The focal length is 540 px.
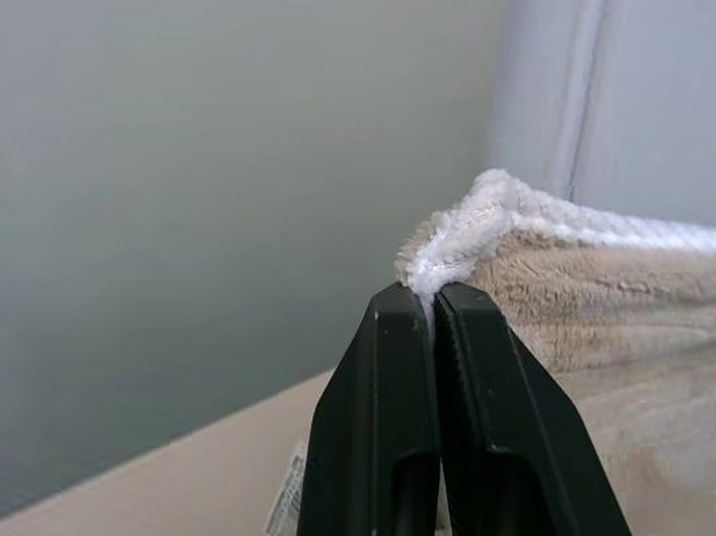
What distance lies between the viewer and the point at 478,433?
0.06 m

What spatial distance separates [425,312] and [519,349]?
0.02 m

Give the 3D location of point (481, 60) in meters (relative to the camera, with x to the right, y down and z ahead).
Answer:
(0.194, -0.326, 0.825)

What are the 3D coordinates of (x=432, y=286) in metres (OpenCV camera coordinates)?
(0.013, 0.003, 0.092)

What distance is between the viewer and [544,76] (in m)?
0.79

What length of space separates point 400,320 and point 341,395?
0.01m

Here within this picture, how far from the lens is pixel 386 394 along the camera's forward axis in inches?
2.59

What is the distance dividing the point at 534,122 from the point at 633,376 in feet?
2.47

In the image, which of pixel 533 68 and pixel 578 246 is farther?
pixel 533 68

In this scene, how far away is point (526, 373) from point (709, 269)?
0.246 ft

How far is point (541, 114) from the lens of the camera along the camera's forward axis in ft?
2.61

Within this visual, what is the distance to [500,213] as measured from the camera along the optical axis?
3.88 inches

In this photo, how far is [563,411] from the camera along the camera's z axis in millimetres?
66

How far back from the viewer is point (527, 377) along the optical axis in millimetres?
70

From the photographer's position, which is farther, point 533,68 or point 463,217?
point 533,68

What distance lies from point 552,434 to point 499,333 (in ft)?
0.05

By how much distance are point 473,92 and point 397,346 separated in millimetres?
830

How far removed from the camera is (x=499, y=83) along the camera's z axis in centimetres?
82.8

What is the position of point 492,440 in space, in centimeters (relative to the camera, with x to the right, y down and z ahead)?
(1.5, 2.0, 6.2)

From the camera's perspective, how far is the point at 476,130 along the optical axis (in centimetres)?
85.1
